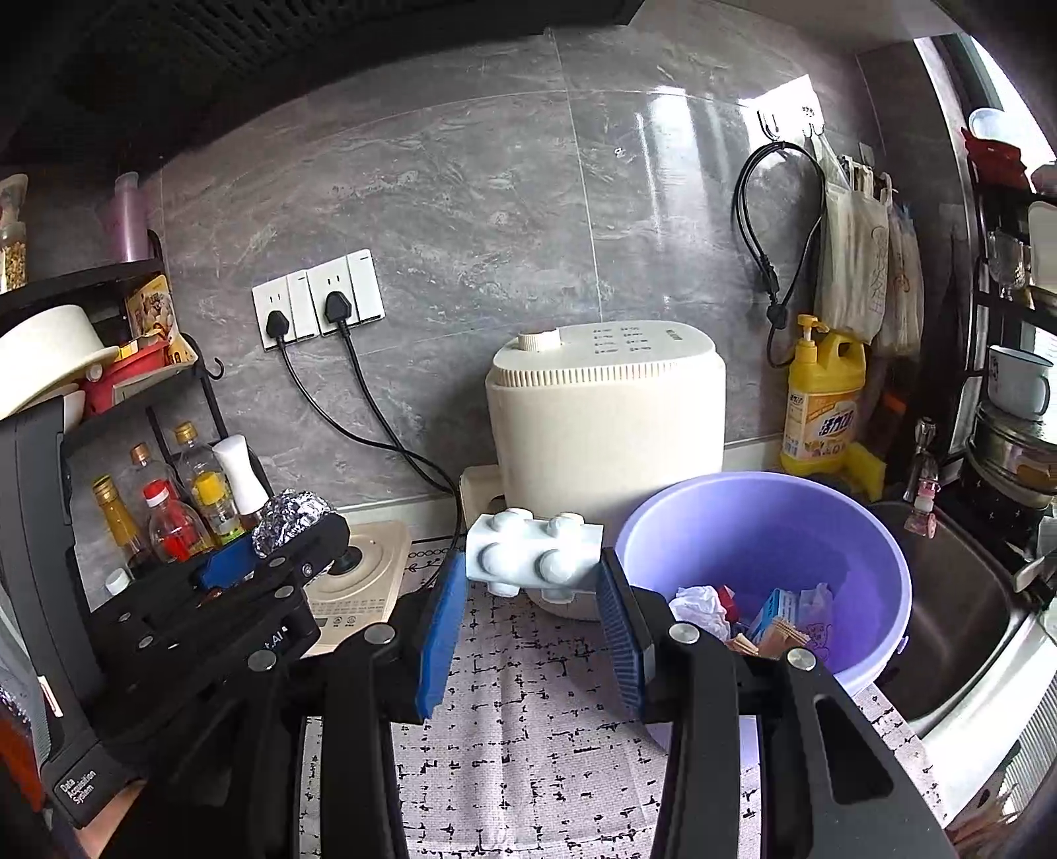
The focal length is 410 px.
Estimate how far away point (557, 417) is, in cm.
28.5
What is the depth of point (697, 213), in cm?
42.0
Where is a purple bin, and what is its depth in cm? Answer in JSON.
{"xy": [754, 532], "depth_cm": 28.8}
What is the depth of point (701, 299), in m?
0.469
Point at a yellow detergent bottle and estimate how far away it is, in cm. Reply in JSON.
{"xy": [827, 374], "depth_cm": 44.1}
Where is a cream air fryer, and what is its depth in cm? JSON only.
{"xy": [607, 413], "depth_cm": 27.6}
